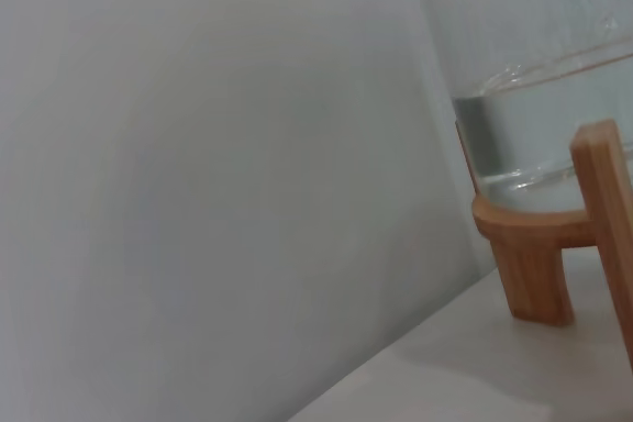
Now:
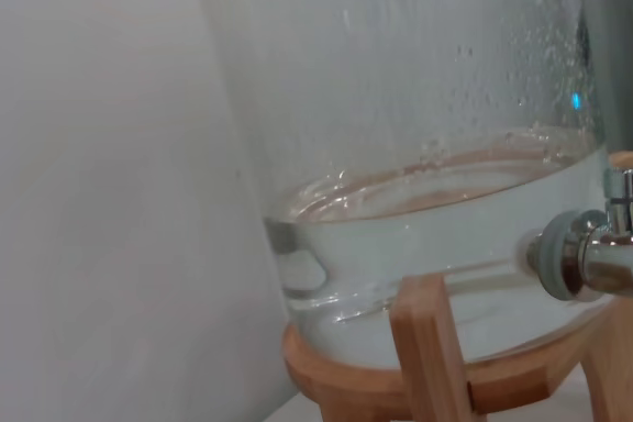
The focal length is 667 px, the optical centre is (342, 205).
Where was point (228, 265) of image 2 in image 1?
[412, 169]
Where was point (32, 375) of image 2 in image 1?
[274, 249]
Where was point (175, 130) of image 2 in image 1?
[364, 53]
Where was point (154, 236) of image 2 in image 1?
[353, 144]
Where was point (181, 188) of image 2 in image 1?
[372, 103]
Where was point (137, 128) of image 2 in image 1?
[336, 53]
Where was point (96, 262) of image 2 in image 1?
[312, 163]
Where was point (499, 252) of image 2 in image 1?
out of view
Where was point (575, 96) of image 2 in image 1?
out of view
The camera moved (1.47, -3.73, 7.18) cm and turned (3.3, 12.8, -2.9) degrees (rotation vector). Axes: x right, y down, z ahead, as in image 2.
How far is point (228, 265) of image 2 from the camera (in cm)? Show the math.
In image 1: (412, 169)
Lens distortion: small
With the camera's turn undone = (412, 169) rotated by (-3.3, -12.8, 2.9) degrees = (263, 207)
Parallax in y = 207 - 265 = -58 px
Pixels from centre = 207 - 205 = 2 px
Depth = (focal length * move down - pixels from centre * move ahead) / parallax = (667 * (-3.73) - 2 * 7.18) / (-58) = (-2487.91 - 14.36) / (-58) = -2502.27 / (-58) = 43.1 cm
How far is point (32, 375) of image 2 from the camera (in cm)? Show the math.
In image 1: (274, 249)
Lens distortion: small
With the camera's turn undone = (274, 249) rotated by (-3.3, -12.8, 2.9) degrees = (113, 283)
Parallax in y = 283 - 375 = -92 px
Pixels from centre = 283 - 205 = 78 px
Depth = (focal length * move down - pixels from centre * move ahead) / parallax = (667 * (-3.73) - 78 * 7.18) / (-92) = (-2487.91 - 560.04) / (-92) = -3047.95 / (-92) = 33.1 cm
